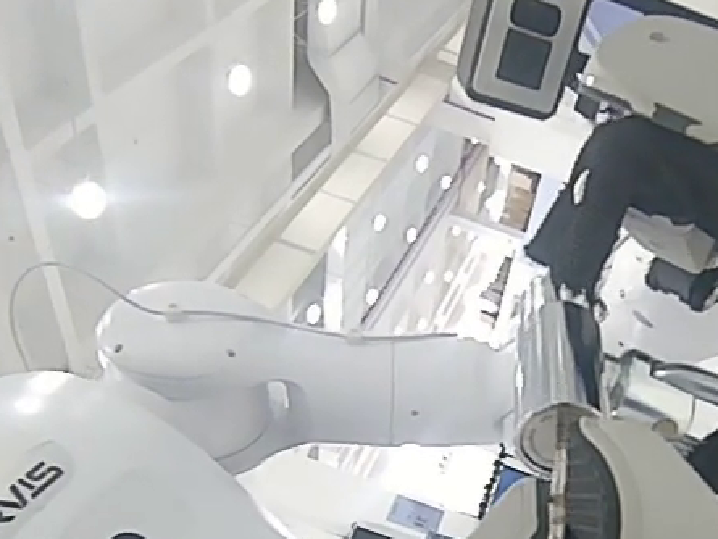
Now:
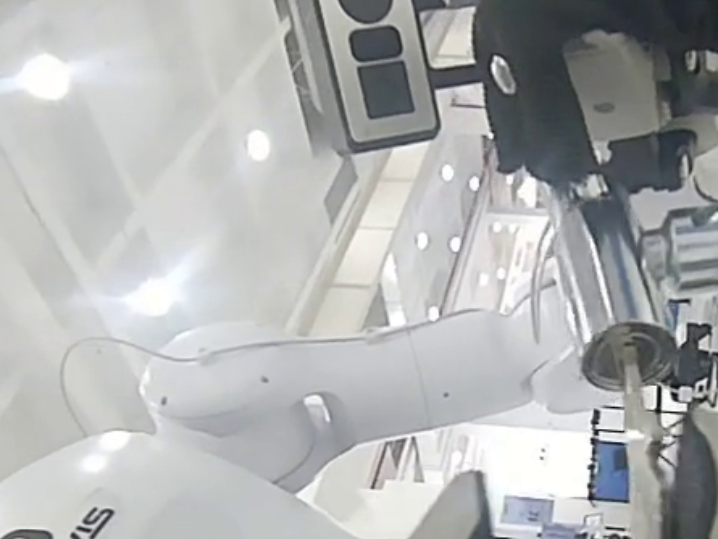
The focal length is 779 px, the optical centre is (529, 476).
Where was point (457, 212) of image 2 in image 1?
[421, 204]
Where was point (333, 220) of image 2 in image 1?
[295, 176]
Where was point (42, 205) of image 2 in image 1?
out of view
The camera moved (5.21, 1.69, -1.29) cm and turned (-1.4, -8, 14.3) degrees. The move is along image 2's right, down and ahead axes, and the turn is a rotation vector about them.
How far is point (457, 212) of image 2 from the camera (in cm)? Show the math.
Same point in image 1: (421, 204)
Lens distortion: small
Without the rotation = (421, 204) rotated by (1.4, 8, -14.3) degrees = (463, 209)
Shift in x = 463 - 457 = 6 px, too small to triangulate
Estimated depth ≈ 618.7 cm
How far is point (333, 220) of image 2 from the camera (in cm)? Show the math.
Same point in image 1: (295, 176)
Lens distortion: small
Without the rotation = (295, 176) rotated by (1.4, 8, -14.3) degrees = (341, 218)
Shift in x = 341 - 333 = 8 px, too small to triangulate
Estimated depth ≈ 563.1 cm
